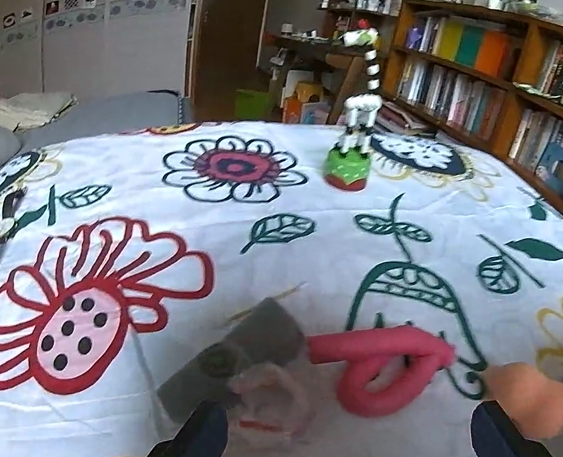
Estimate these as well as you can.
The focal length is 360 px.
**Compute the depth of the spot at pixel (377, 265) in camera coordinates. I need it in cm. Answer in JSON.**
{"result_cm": 26.6}

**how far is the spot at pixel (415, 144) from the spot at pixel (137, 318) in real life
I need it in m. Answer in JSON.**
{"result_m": 0.432}

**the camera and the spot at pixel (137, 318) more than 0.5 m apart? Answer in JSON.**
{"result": false}

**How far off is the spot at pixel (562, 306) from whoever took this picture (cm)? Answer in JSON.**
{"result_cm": 24.9}

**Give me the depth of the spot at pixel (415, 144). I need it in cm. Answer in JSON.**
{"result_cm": 49.0}

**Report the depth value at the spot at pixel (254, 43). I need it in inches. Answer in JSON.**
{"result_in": 176.6}

